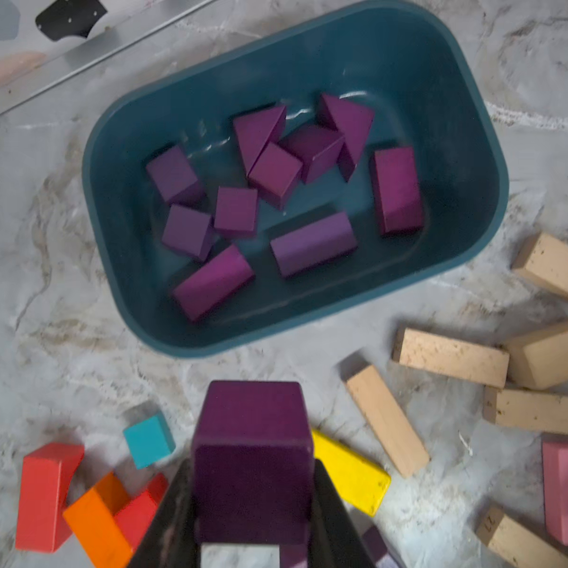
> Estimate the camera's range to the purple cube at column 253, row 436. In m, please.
The purple cube at column 253, row 436 sits about 0.08 meters away.
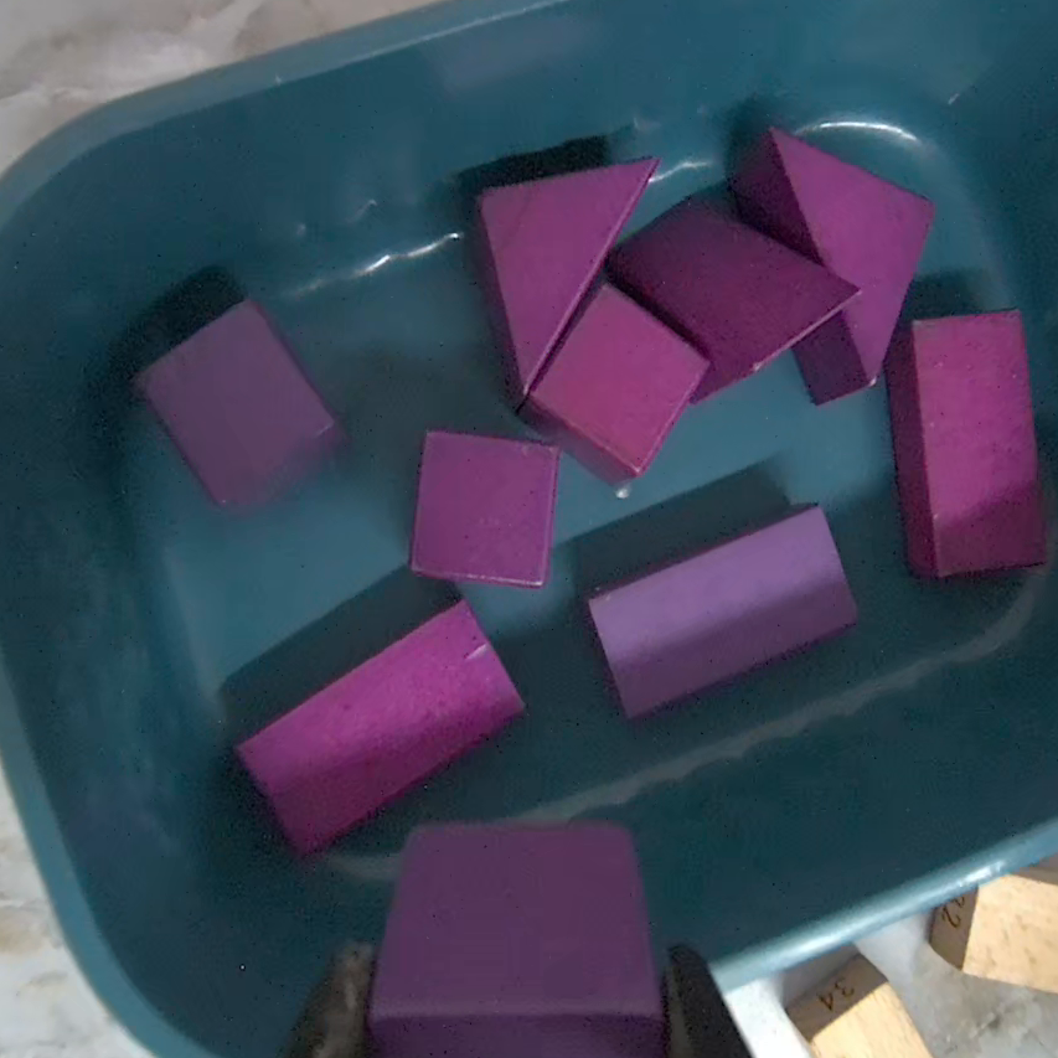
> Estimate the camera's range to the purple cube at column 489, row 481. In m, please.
The purple cube at column 489, row 481 sits about 0.17 meters away.
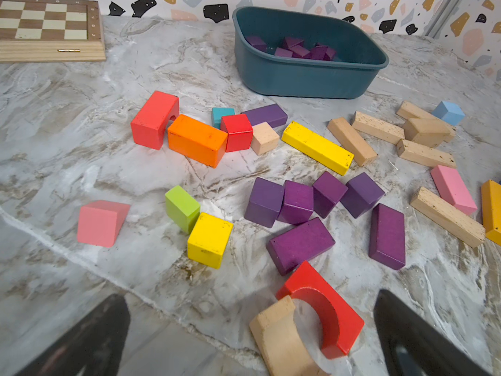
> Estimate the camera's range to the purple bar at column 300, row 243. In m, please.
The purple bar at column 300, row 243 sits about 0.22 meters away.
